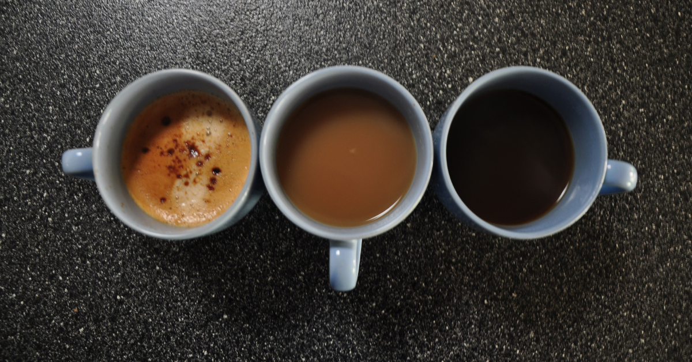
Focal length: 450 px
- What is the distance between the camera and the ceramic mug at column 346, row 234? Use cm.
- About 20.1 centimeters from the camera.
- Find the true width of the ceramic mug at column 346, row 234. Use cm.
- 8.0 centimeters
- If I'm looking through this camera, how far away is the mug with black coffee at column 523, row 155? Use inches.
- I'd say 9.4 inches.
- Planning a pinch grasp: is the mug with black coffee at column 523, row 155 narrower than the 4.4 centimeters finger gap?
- No.
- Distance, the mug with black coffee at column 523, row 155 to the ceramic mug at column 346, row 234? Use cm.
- Around 10.9 centimeters, point to point.
